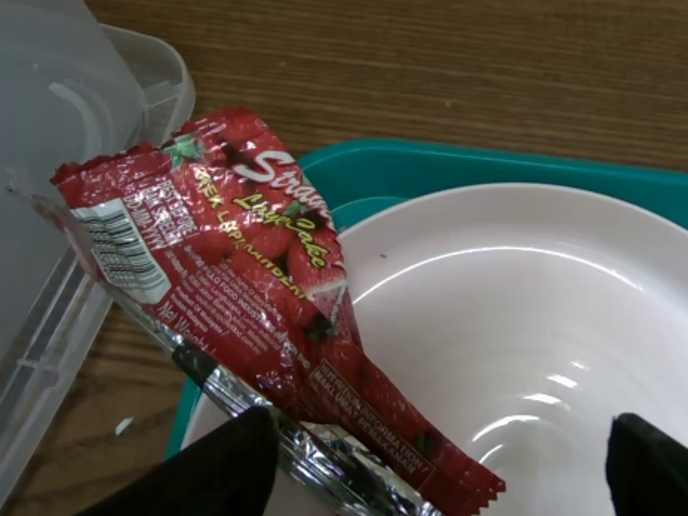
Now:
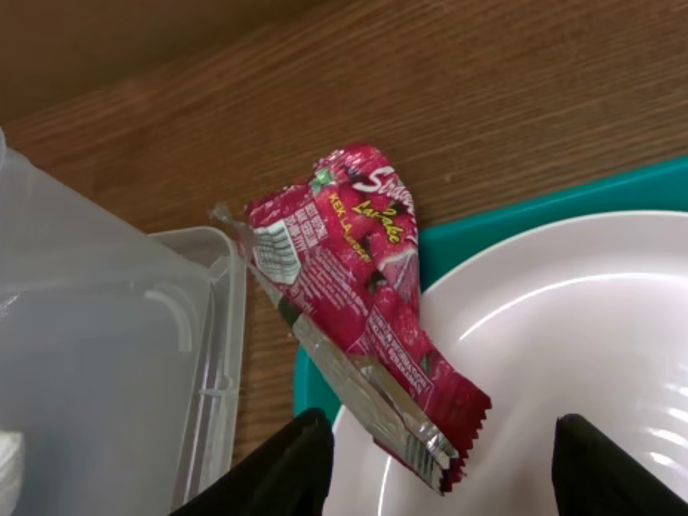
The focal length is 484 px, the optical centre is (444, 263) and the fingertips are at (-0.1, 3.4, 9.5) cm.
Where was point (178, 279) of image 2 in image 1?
[103, 85]
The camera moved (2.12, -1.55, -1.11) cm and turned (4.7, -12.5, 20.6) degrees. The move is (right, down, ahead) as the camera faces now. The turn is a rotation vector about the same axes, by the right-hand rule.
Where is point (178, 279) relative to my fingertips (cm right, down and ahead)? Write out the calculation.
In image 1: (103, 85)
Lens distortion: small
Corrected for the turn = (103, 85) rotated by (-4.7, 12.5, -20.6) degrees = (217, 242)
Parallax in x = 217 - 178 = 39 px
Pixels from centre = 217 - 444 = -227 px
Depth = (focal length × move right - pixels from centre × move ahead) / parallax = (484 × 2.12 - (-227) × (-1.11)) / 39 = (1026.08 - 251.97) / 39 = 774.11 / 39 = 19.8 cm
Right of the camera ≈ -11.0 cm
Down from the camera ≈ 0.7 cm
Offset = (right, down, depth) - fingertips = (-11.0, 0.7, 19.8) - (-0.1, 3.4, 9.5) = (-10.9, -2.7, 10.3) cm
Would closing now pinch that exact spot? no
